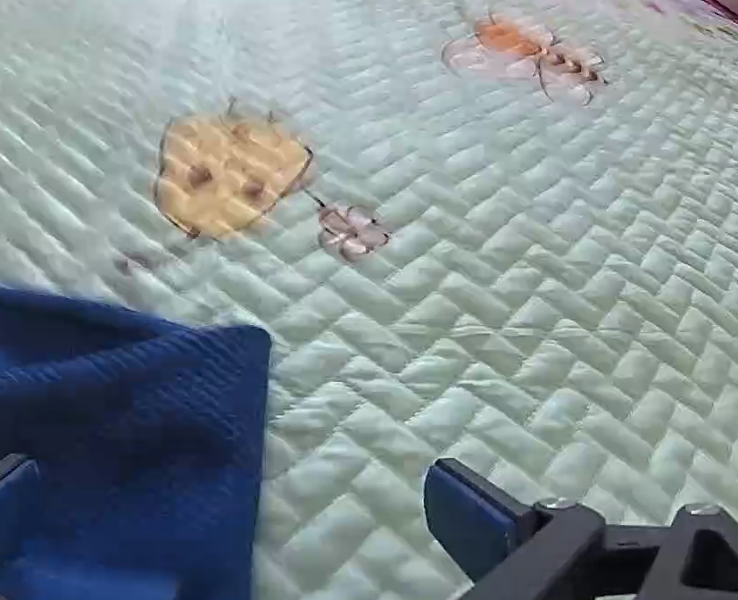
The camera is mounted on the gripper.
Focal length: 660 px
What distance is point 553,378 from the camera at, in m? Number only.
0.25

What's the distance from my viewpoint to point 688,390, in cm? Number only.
26

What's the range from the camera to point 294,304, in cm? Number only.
26

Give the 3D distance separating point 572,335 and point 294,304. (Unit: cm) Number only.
12

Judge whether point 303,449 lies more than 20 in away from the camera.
no

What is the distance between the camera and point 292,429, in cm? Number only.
21

